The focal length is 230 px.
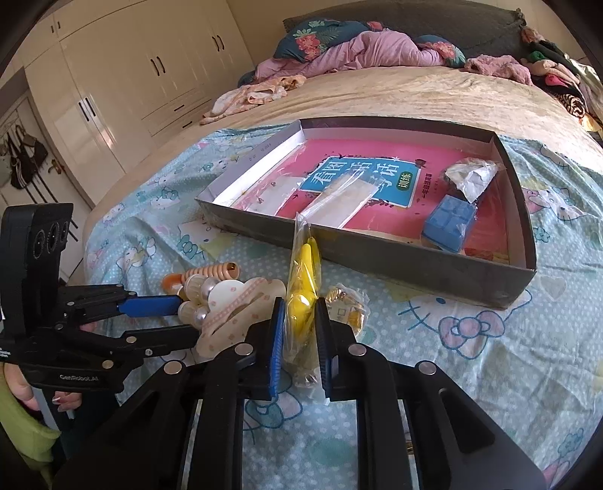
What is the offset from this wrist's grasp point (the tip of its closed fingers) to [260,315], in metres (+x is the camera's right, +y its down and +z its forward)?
(-0.024, 0.004, 0.003)

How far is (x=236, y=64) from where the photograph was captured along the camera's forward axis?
6.624ft

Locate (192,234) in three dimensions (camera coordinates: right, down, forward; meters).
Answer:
(-0.128, -0.016, 0.255)

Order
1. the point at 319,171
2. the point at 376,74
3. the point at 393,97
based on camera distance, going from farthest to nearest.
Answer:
1. the point at 376,74
2. the point at 393,97
3. the point at 319,171

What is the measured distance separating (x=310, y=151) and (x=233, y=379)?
31.5 cm

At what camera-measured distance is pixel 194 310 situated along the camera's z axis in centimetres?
16.0

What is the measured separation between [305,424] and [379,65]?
59.35 inches

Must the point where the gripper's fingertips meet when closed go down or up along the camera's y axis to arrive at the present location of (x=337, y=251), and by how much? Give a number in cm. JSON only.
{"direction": "up", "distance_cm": 3.4}

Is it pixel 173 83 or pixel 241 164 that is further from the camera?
pixel 173 83

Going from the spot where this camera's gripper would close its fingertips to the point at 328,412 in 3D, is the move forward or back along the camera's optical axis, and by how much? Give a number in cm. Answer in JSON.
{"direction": "back", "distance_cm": 2.4}

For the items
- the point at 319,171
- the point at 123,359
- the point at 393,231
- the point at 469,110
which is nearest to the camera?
the point at 123,359

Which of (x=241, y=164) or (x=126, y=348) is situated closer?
(x=126, y=348)

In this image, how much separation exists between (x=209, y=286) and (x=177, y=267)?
0.09 meters

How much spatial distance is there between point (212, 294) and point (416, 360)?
0.14 meters

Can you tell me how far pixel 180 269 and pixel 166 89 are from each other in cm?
232.1

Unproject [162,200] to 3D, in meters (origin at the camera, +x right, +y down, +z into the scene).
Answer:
(-0.266, -0.092, 0.388)

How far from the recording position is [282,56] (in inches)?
39.39

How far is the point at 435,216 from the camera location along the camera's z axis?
0.14 meters

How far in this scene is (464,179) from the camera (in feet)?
0.51

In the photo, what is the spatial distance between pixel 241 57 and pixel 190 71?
2.443 ft

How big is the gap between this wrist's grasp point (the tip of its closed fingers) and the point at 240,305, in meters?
0.04

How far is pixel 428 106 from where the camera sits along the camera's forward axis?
367mm

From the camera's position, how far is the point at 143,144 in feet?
5.26

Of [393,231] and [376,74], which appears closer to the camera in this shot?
[393,231]

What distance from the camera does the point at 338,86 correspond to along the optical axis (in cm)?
69.1

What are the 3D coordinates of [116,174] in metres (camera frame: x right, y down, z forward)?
(-1.616, -0.644, 1.491)

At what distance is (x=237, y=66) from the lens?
2051mm
